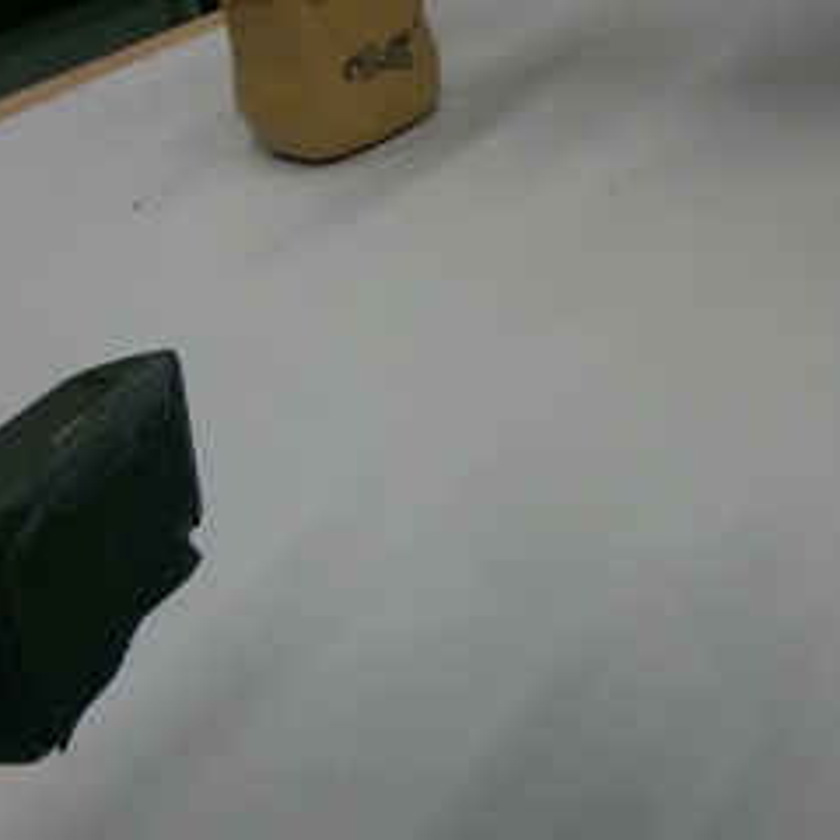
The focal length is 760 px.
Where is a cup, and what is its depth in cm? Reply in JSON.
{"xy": [334, 82], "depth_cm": 27.8}
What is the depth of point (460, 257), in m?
0.245
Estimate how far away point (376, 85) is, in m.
0.287
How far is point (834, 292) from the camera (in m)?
0.213
